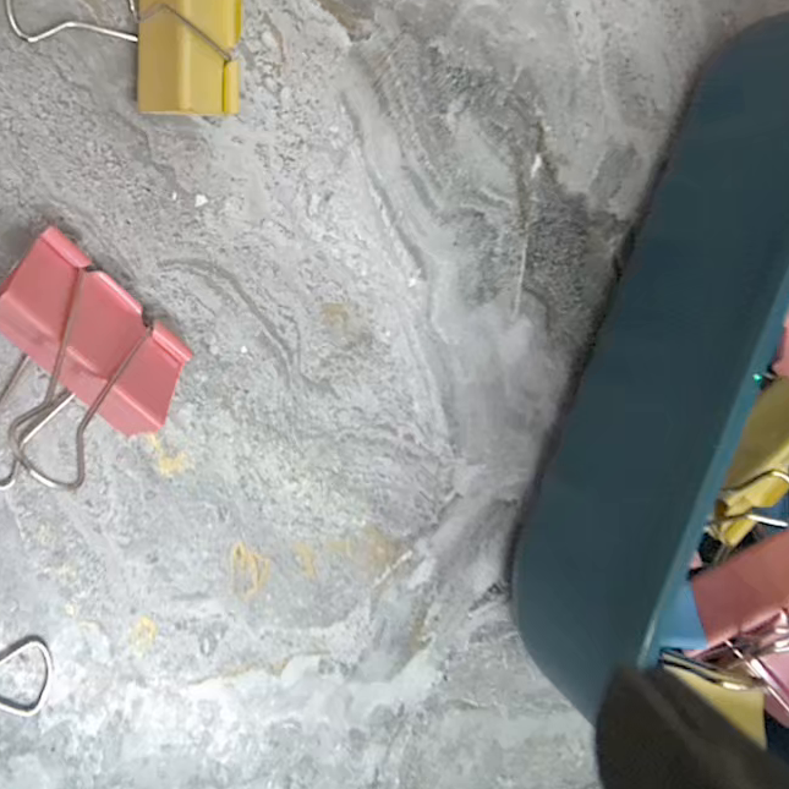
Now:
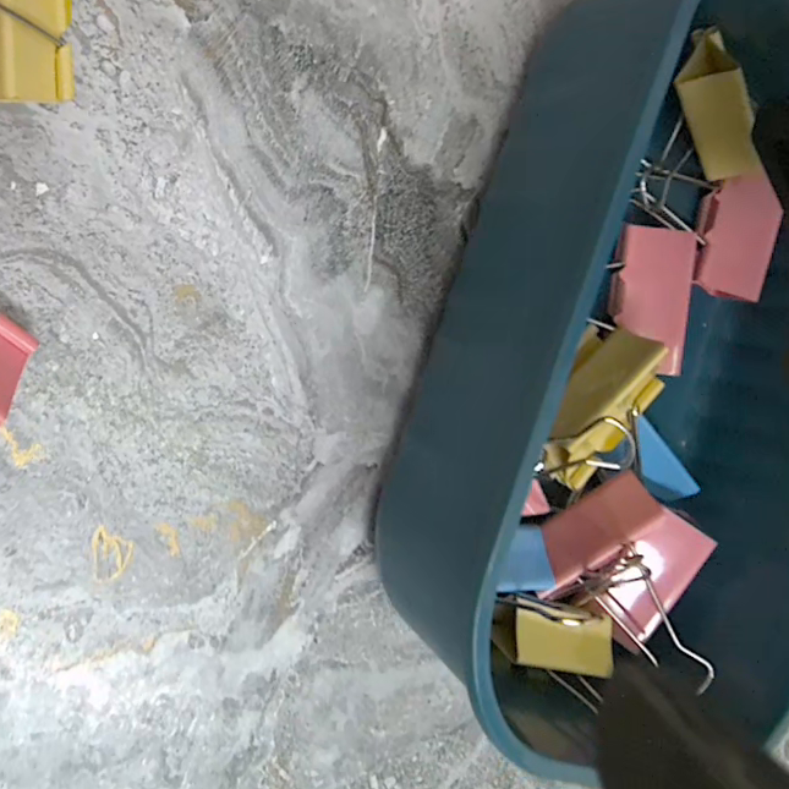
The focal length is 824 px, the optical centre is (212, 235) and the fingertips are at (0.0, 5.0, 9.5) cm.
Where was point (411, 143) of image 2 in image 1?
[566, 171]
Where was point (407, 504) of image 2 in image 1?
[551, 545]
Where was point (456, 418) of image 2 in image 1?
[611, 459]
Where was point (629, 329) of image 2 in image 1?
out of view
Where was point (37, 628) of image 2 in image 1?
[173, 637]
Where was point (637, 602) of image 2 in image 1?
out of view
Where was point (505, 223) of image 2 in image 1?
[667, 258]
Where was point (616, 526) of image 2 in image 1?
[774, 587]
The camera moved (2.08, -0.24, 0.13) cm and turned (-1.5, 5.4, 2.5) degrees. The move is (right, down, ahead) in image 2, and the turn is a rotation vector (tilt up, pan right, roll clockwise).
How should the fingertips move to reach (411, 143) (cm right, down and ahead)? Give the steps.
In image 1: (566, 171)
Lens distortion: small
Corrected for the turn = (566, 171) rotated by (1.5, -5.4, -2.5) degrees = (475, 139)
Disparity in x = 475 - 411 = 64 px
Pixels from centre = 475 - 212 = 263 px
Depth = (focal length × move right - pixels from centre × move ahead) / disparity = (824 × 2.08 - 263 × 0.13) / 64 = (1713.92 - 34.19) / 64 = 1679.73 / 64 = 26.2 cm
Right of the camera ≈ 6.3 cm
Down from the camera ≈ -2.7 cm
Offset = (right, down, depth) - fingertips = (6.3, -2.7, 26.2) - (0.0, 5.0, 9.5) = (6.3, -7.7, 16.7) cm
Between the fingers? no
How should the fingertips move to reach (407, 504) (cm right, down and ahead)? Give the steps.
In image 1: (551, 545)
Lens distortion: small
Corrected for the turn = (551, 545) rotated by (1.5, -5.4, -2.5) degrees = (473, 498)
Disparity in x = 473 - 407 = 66 px
Pixels from centre = 473 - 212 = 261 px
Depth = (focal length × move right - pixels from centre × move ahead) / disparity = (824 × 2.08 - 261 × 0.13) / 66 = (1713.92 - 33.93) / 66 = 1679.99 / 66 = 25.5 cm
Right of the camera ≈ 6.1 cm
Down from the camera ≈ 7.8 cm
Offset = (right, down, depth) - fingertips = (6.1, 7.8, 25.5) - (0.0, 5.0, 9.5) = (6.1, 2.8, 16.0) cm
Between the fingers? no
